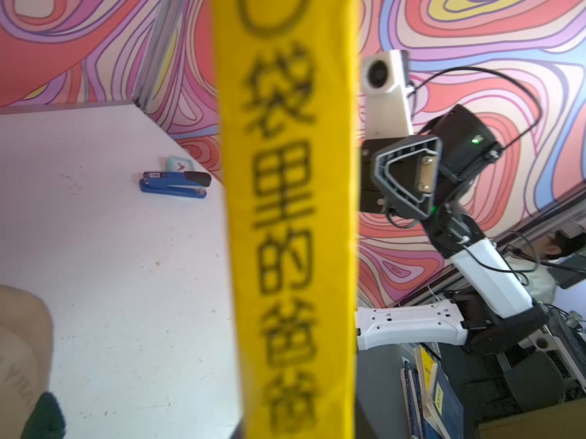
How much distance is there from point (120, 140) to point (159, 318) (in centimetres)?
42.0

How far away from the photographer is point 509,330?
388 millimetres

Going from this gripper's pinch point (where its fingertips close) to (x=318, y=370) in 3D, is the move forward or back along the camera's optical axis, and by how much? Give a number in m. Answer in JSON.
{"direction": "back", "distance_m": 0.043}

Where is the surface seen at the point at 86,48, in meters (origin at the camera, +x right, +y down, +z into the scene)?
(-0.451, -0.351, 0.545)

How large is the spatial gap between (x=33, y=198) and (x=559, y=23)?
0.968 m

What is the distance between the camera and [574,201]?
53.4cm

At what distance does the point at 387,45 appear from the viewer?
0.533 metres

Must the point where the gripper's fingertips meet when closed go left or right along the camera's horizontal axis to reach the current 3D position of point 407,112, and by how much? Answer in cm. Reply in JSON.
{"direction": "right", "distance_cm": 11.0}

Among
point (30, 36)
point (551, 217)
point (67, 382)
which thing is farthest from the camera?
point (551, 217)

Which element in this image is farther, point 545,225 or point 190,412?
point 545,225

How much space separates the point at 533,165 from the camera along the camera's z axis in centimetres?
54.3

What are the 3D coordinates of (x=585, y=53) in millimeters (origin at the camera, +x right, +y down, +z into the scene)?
(559, -297, 447)

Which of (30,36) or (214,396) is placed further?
(30,36)

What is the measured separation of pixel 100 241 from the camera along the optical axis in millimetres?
429

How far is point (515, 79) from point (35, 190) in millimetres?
916

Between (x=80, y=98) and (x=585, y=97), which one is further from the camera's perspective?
(x=80, y=98)

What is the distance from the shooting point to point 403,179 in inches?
8.04

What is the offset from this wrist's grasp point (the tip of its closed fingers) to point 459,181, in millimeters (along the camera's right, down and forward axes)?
(195, -92, 190)

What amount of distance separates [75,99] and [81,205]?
327 millimetres

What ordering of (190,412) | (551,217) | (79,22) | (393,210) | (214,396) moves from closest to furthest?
(393,210) < (190,412) < (214,396) < (79,22) < (551,217)

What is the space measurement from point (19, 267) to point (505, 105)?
0.899m

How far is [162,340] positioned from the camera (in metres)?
0.400

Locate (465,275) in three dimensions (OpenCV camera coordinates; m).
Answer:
(0.252, 0.076, 0.353)

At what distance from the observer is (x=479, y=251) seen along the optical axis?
32.4 centimetres

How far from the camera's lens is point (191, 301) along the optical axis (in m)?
0.466

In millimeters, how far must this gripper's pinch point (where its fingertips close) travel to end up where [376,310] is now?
442

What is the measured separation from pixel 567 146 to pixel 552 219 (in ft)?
0.516
